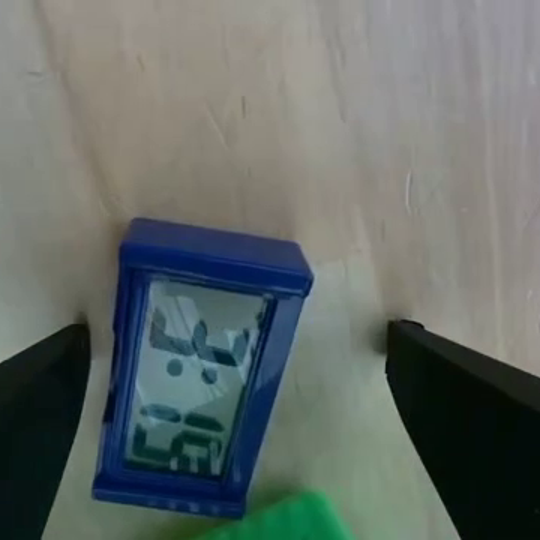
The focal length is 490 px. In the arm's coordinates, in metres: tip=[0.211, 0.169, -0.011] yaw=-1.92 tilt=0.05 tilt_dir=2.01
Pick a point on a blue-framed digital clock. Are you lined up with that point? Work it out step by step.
Blue-framed digital clock: at (197, 368)
Spot straight below the gripper: (251, 350)
Offset right in the image ≈ -0.012 m
Offset up in the image ≈ 0.001 m
Image right, in the arm's axes = (cos(yaw), sin(yaw)) = (cos(-1.92), sin(-1.92)) = (-0.342, -0.940)
Image up, in the arm's axes = (-sin(yaw), cos(yaw)) = (0.940, -0.342)
Move = offset right * image right + offset up * image up = -0.012 * (-0.342, -0.940) + 0.001 * (0.940, -0.342) = (0.005, 0.011) m
New position = tip + move = (0.211, 0.169) + (0.005, 0.011) = (0.216, 0.180) m
Distance to move = sqrt(0.005^2 + 0.011^2) = 0.012 m
Lined up (within 0.02 m)? 0.012 < 0.02, so yes
